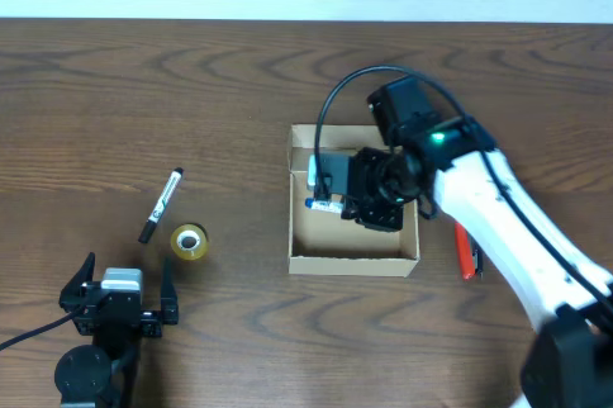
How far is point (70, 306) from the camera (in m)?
0.704
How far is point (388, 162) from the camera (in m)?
0.688
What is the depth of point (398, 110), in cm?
62.6
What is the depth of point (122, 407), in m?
0.651
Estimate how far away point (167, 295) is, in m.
0.715
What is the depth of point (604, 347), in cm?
48.4
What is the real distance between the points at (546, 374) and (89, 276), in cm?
55.3
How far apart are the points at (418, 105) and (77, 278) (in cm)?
45.3
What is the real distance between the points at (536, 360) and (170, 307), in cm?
43.9
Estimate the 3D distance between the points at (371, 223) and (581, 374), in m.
0.324
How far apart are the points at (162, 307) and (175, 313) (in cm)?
1.8
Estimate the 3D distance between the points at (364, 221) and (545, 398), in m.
0.301
